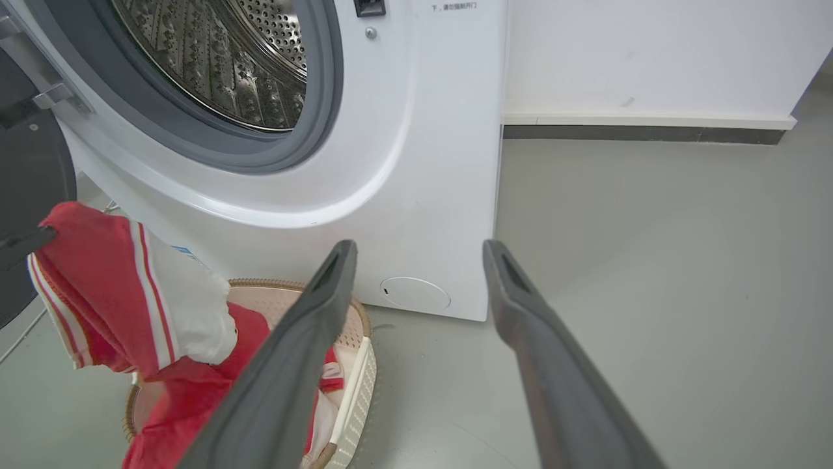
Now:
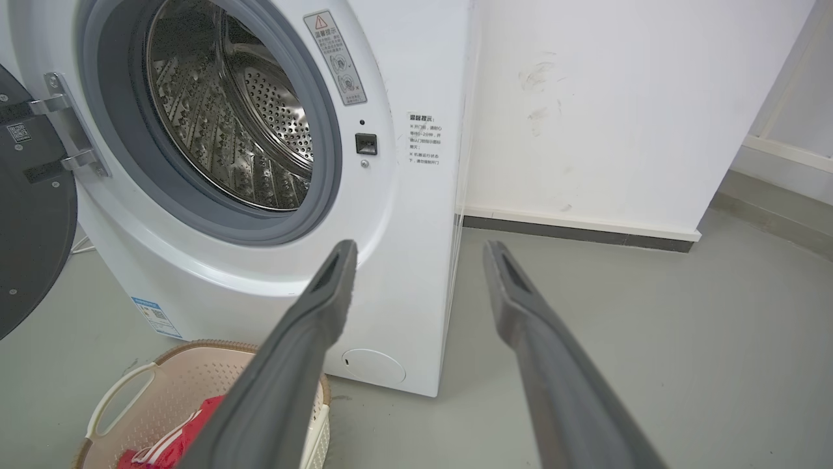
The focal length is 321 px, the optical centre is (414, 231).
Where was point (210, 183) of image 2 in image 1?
[210, 111]
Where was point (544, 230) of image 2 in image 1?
[599, 132]
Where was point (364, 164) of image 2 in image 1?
[370, 34]
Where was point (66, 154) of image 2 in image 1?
[37, 90]
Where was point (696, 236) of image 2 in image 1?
[790, 122]
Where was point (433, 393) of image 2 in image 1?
[482, 318]
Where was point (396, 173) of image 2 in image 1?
[415, 37]
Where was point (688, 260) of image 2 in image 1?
[778, 155]
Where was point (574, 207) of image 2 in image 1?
[638, 99]
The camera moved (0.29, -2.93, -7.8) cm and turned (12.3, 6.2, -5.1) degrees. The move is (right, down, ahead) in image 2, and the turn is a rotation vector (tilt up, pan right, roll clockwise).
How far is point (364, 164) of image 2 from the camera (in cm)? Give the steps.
Match in image 1: (370, 34)
Lens distortion: small
With the camera's turn undone = (370, 34) rotated by (-12.3, -6.2, 5.1) degrees = (354, 112)
Parallax in y = 112 - 164 = -52 px
Pixels from centre = 112 - 231 = -119 px
Depth = (focal length × move down - pixels from centre × move ahead) / parallax = (321 × (-2.93) - (-119) × (-7.8)) / (-52) = (-940.53 - 928.2) / (-52) = -1868.73 / (-52) = 35.9 cm
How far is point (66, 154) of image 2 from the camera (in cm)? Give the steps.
Match in image 1: (37, 90)
Lens distortion: too large to triangulate
Estimated depth ≈ 40.7 cm
